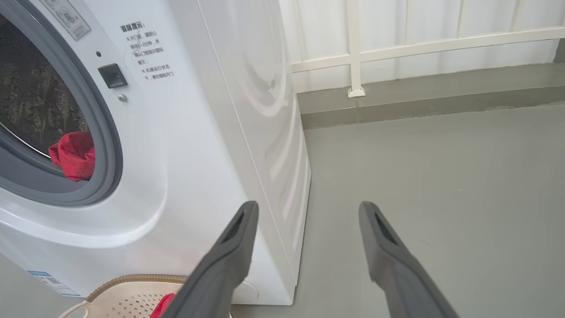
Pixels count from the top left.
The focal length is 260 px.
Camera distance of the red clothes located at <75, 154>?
42.6 centimeters.
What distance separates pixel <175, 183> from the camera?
30.7 centimeters.
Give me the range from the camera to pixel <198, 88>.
23.4 centimeters.
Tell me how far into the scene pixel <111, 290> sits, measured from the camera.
45.8 centimeters.
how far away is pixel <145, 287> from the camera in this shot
46.2 centimeters.
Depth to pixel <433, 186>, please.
62.8 centimeters.
